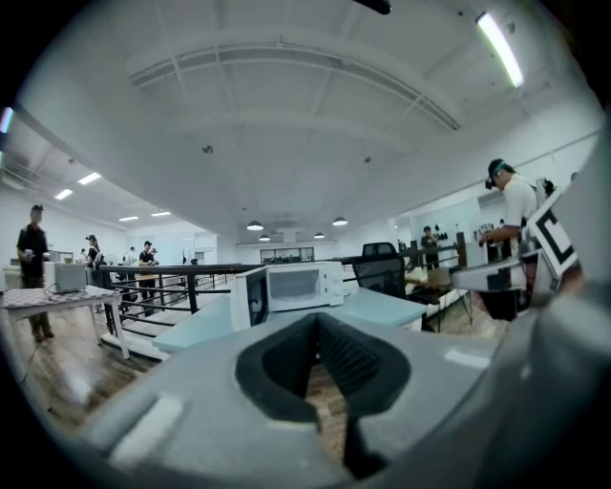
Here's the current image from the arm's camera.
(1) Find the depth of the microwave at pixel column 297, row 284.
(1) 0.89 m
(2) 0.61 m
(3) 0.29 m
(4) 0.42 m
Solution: (1) 0.89 m
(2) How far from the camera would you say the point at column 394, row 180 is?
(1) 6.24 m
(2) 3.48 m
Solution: (2) 3.48 m
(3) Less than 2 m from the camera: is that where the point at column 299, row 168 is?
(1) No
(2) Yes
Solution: (1) No
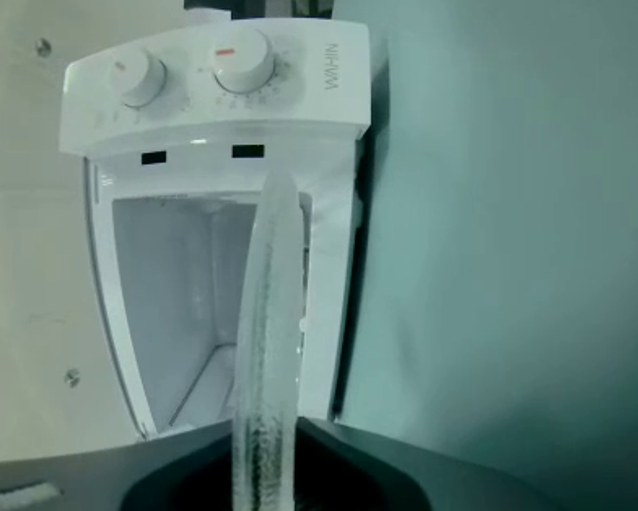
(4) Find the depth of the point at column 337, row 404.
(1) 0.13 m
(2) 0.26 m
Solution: (2) 0.26 m
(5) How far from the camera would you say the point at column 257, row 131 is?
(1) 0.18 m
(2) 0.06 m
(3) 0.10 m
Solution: (1) 0.18 m
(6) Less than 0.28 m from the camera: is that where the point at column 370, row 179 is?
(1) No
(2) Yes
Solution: (2) Yes
